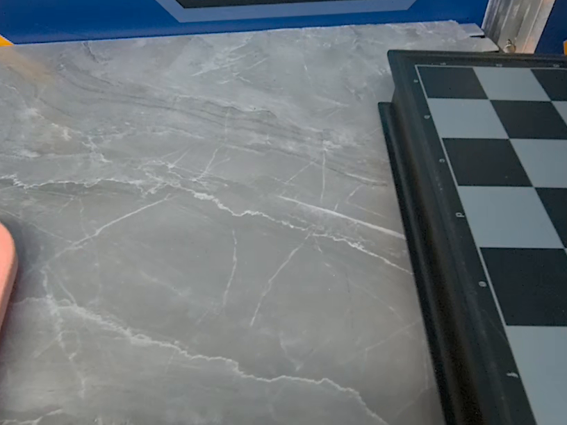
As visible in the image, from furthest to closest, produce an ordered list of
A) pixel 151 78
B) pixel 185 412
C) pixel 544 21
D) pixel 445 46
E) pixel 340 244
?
pixel 544 21, pixel 445 46, pixel 151 78, pixel 340 244, pixel 185 412

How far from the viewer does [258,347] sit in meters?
0.200

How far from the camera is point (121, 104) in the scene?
32.9 cm

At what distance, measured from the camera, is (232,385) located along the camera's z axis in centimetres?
18.8

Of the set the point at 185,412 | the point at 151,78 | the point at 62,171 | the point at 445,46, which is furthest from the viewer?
the point at 445,46

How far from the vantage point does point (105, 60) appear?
14.55 inches

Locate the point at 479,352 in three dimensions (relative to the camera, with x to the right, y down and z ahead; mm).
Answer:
(68, 45, 159)

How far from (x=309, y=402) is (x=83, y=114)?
0.782 feet

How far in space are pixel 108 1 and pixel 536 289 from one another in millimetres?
390

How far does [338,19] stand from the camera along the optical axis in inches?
17.56

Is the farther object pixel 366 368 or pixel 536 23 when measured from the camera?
pixel 536 23

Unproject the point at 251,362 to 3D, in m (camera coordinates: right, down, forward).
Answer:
(-0.014, 0.059, 0.195)

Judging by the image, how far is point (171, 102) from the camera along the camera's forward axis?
0.332 m

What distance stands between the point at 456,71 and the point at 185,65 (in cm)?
19.9

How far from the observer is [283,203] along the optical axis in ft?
0.863

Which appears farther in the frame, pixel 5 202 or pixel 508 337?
pixel 5 202

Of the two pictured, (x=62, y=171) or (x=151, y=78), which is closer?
(x=62, y=171)

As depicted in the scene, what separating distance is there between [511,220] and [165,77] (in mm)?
259

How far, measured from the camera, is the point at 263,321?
0.685ft

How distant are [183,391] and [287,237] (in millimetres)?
92

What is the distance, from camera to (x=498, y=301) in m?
0.172

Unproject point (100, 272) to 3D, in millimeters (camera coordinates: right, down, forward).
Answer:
(-89, 28, 226)

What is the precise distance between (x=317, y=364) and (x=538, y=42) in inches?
15.61
